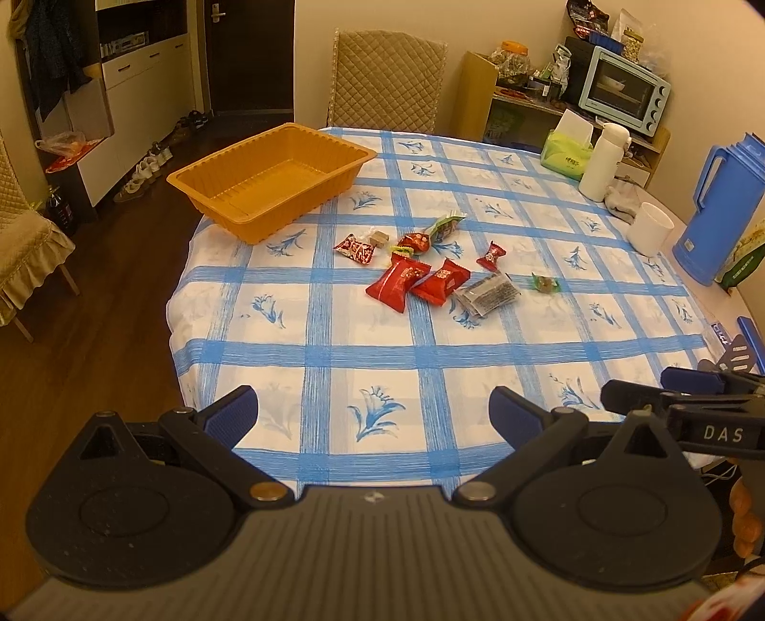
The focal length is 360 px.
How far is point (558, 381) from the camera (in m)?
0.36
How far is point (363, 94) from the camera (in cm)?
121.4
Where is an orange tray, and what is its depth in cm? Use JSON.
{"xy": [267, 179], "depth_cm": 58.0}
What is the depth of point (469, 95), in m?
1.23
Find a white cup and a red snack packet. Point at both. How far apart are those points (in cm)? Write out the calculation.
White cup: pixel (651, 225), depth ≈ 51.2 cm
Red snack packet: pixel (405, 273), depth ≈ 40.9 cm
Gap across the image ≈ 50.2 cm
Depth gap = 51.2 - 40.9 = 10.3 cm
Straight-line distance = √(gap across the image² + depth gap²) = √(50.2² + 10.3²) = 51.2 cm
